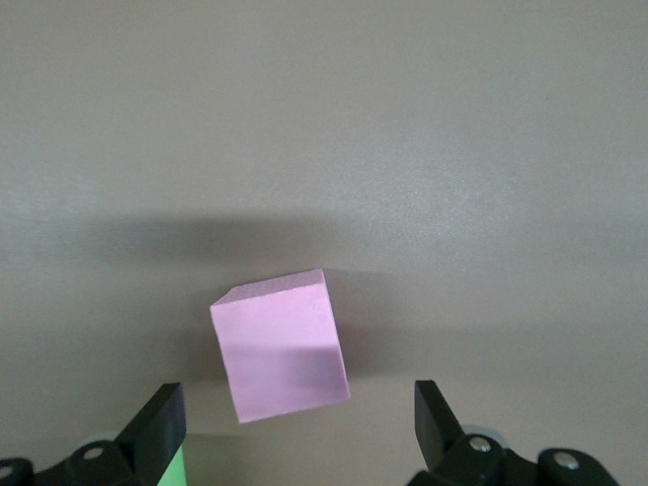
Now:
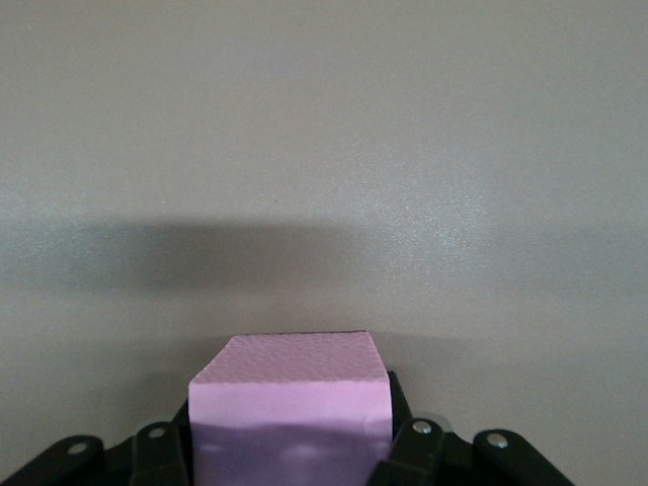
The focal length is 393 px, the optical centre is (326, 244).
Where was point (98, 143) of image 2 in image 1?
[157, 149]
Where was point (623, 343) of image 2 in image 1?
[518, 283]
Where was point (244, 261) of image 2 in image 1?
[257, 229]
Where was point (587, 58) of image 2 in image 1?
[494, 84]
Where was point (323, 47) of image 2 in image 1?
[309, 80]
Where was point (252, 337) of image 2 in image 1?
[264, 279]
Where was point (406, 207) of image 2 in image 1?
[367, 190]
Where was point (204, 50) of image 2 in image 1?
[227, 83]
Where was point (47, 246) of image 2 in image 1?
[124, 220]
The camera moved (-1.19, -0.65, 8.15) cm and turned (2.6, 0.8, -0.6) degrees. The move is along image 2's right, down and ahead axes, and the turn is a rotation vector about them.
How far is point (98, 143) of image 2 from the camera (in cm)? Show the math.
Match in image 1: (157, 149)
Lens distortion: small
With the camera's turn undone = (157, 149) rotated by (-2.6, -0.8, 0.6) degrees = (153, 165)
Shift in x = 153 - 98 = 55 px
Pixels from centre = 153 - 326 = -173 px
Depth = (focal length · move right - pixels from centre · move ahead) / shift = (393 · (-1.19) - (-173) · 8.15) / 55 = (-467.67 - (-1409.95)) / 55 = 942.28 / 55 = 17.1 cm
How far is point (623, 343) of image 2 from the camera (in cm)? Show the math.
Match in image 1: (518, 283)
Lens distortion: small
With the camera's turn undone = (518, 283) rotated by (-2.6, -0.8, 0.6) degrees = (512, 303)
Shift in x = 512 - 623 = -111 px
Pixels from centre = 512 - 326 = 186 px
Depth = (focal length · move right - pixels from centre · move ahead) / shift = (393 · (-1.19) - 186 · 8.15) / (-111) = (-467.67 - 1515.9) / (-111) = -1983.57 / (-111) = 17.9 cm
